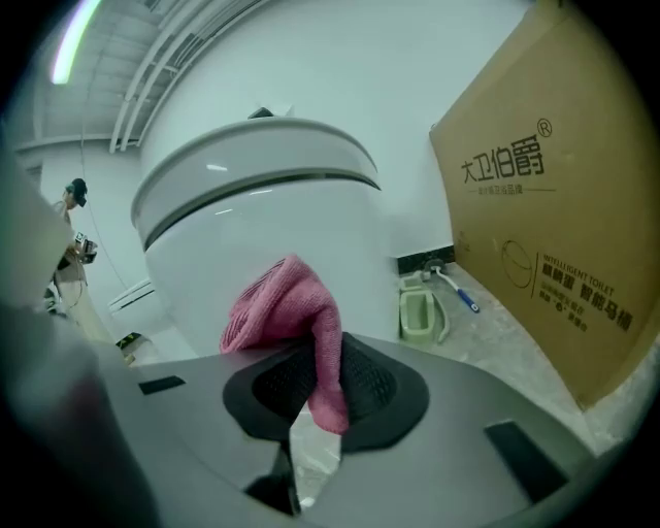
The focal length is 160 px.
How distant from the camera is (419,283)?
462 mm

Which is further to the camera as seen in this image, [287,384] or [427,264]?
[427,264]

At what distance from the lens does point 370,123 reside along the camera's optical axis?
594 millimetres

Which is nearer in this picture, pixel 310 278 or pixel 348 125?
pixel 310 278

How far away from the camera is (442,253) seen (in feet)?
2.202

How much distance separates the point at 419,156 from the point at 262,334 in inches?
34.18

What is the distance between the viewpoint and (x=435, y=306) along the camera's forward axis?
0.448 meters

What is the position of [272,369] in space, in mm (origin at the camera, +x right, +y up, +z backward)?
(-27, -52, -62)

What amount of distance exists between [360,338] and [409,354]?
3.2cm

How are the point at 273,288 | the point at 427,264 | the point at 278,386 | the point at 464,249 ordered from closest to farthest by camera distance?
1. the point at 278,386
2. the point at 273,288
3. the point at 464,249
4. the point at 427,264

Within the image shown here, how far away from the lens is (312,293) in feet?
0.304

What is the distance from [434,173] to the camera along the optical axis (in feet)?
1.920

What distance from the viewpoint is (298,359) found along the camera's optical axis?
8.0 cm

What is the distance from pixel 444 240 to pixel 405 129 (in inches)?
22.51

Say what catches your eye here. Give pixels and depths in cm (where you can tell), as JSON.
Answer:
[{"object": "toilet brush holder", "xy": [420, 312], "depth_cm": 39.7}, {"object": "pink cloth", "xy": [294, 320], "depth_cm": 9.2}, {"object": "bowl", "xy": [258, 268]}]

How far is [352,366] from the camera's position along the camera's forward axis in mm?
85

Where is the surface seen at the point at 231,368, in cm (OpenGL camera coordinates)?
(-4.5, -5.0, -5.5)

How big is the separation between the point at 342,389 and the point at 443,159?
2.558 feet
